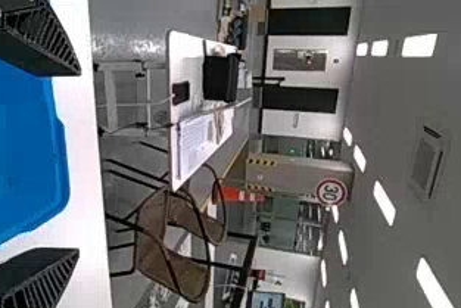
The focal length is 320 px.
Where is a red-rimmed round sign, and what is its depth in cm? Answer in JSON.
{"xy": [332, 192], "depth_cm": 481.9}
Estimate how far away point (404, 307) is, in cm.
402.5
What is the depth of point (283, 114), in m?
9.63
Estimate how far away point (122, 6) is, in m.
2.11
